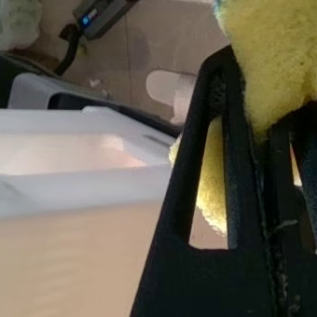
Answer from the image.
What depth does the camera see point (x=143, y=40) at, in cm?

177.5 centimetres.

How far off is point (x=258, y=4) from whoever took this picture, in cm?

About 11.9 centimetres.

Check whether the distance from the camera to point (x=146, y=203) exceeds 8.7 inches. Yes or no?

Yes.

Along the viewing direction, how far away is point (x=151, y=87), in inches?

It's about 71.3 inches away.

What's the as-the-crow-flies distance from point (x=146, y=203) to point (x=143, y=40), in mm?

That's roughly 1506 millimetres.

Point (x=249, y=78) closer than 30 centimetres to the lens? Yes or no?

Yes.

